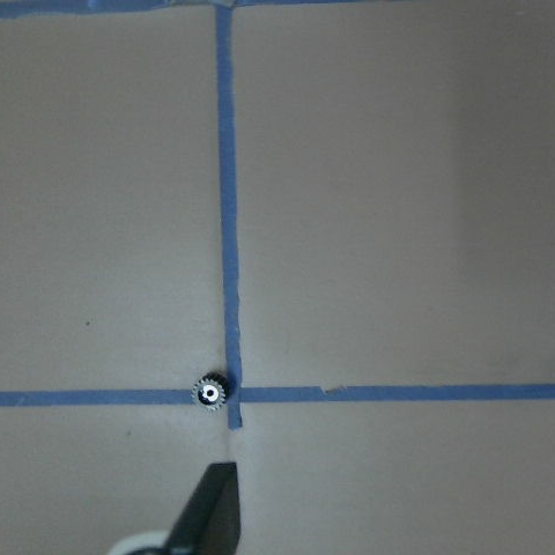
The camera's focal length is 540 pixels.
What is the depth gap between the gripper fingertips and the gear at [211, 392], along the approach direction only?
17.5 centimetres along the approach axis.

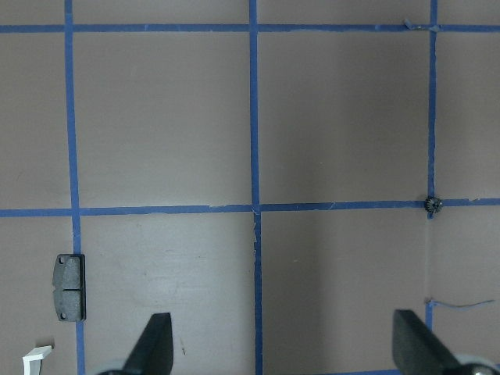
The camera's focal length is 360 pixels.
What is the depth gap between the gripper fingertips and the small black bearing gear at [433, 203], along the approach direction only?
34.1 centimetres along the approach axis.

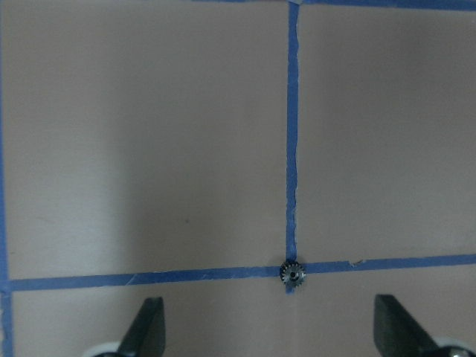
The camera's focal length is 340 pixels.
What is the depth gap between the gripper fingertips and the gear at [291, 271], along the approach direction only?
14.7 centimetres along the approach axis.

